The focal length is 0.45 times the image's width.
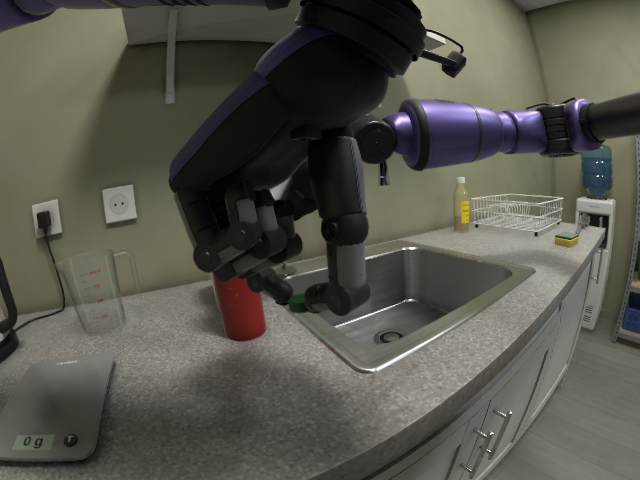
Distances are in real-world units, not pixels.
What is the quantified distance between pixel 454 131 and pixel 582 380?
1748mm

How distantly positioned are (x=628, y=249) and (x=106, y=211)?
300.9cm

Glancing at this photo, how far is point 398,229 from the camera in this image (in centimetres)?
101.3

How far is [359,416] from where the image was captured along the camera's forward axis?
24.7 centimetres

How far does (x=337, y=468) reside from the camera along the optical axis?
19.0 centimetres

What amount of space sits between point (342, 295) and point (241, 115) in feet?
0.515

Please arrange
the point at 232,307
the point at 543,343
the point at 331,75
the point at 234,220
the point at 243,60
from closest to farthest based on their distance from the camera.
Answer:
the point at 331,75
the point at 234,220
the point at 232,307
the point at 543,343
the point at 243,60

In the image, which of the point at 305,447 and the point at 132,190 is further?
the point at 132,190

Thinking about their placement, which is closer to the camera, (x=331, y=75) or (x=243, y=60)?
(x=331, y=75)

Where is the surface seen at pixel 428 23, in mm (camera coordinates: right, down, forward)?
(488, -975, 975)

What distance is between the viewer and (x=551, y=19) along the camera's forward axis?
1364 mm

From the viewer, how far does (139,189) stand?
0.605 metres

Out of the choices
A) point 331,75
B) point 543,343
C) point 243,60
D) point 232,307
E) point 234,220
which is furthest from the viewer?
point 243,60

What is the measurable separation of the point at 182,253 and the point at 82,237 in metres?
0.276

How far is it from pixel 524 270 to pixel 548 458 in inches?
39.65

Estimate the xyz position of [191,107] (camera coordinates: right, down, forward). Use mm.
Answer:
(-329, -339, 633)

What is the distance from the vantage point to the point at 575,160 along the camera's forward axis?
5.360ft

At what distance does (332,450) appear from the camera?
20.7 centimetres

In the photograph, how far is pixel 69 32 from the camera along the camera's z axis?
412mm

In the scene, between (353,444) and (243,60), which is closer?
(353,444)

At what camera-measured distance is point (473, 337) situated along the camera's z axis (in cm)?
35.3

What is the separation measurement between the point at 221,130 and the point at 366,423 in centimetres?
27.7

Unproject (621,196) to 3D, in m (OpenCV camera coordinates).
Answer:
(2.312, -0.334, 1.315)
